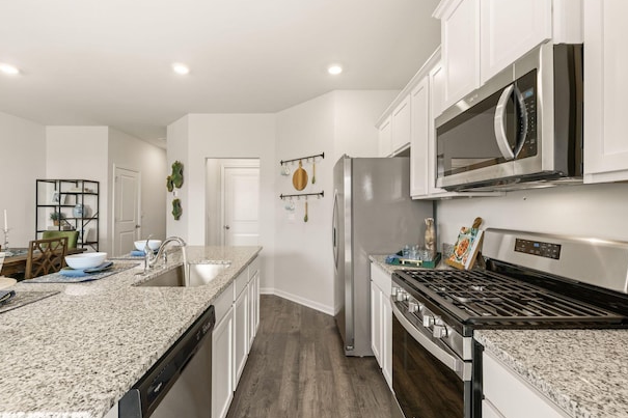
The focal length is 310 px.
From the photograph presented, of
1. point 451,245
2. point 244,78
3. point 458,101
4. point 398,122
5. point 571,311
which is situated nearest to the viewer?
point 571,311

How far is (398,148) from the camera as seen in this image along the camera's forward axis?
2.78 meters

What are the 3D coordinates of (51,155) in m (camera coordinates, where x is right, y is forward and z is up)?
(-4.43, 5.11, 0.91)

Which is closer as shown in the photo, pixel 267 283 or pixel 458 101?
pixel 458 101

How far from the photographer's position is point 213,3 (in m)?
2.15

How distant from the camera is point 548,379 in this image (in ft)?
2.13

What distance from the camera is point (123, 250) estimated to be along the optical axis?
558 cm

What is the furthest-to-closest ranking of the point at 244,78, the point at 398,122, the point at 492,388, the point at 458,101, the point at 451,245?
1. the point at 244,78
2. the point at 398,122
3. the point at 451,245
4. the point at 458,101
5. the point at 492,388

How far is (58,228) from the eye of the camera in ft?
15.9

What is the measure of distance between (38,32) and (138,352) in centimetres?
301

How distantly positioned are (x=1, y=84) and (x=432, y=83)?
4.54 meters

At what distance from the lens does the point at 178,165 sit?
4649 millimetres

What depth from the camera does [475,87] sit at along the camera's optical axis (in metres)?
1.38

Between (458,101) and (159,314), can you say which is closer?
(159,314)

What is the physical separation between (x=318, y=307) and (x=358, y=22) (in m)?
2.98

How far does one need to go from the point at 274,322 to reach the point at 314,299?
682 mm

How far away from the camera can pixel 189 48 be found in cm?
273

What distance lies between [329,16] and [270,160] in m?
2.48

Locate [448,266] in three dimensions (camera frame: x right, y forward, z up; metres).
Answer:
(0.85, 1.97, -0.36)

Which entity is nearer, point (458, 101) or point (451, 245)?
point (458, 101)

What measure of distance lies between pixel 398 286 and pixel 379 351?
2.64 ft

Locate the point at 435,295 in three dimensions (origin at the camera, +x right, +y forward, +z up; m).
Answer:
(0.48, 1.23, -0.34)

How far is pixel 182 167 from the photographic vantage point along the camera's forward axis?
4658 mm
